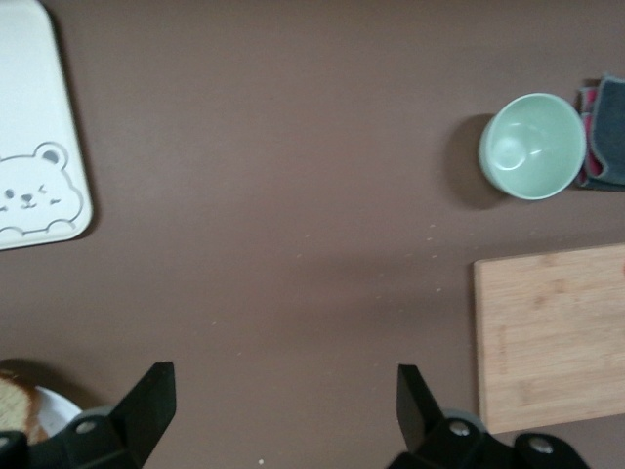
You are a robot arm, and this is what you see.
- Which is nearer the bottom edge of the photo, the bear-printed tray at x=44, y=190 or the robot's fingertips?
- the robot's fingertips
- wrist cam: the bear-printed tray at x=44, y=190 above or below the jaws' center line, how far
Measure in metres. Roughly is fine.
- up: 0.08 m
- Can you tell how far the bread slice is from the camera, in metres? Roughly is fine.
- 0.40 m
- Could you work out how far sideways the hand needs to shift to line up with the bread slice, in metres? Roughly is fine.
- left: 0.30 m
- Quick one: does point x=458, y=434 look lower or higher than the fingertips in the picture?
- lower
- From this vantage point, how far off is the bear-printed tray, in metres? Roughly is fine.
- 0.43 m
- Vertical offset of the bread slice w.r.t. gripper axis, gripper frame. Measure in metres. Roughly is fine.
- down: 0.14 m
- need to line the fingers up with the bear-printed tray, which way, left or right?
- left
